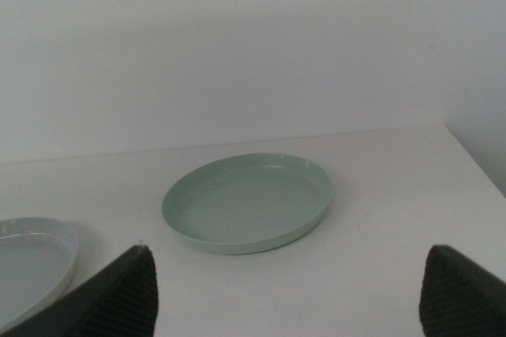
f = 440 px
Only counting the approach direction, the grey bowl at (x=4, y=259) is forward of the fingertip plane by 11.0 inches.
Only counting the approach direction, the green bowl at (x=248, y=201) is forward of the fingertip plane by 13.5 inches.
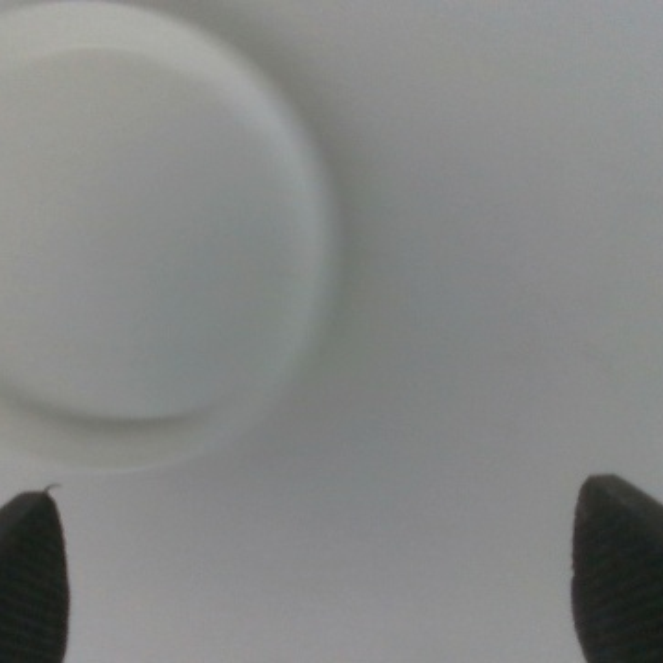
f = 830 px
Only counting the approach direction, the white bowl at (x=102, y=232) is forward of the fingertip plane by 9.3 inches.
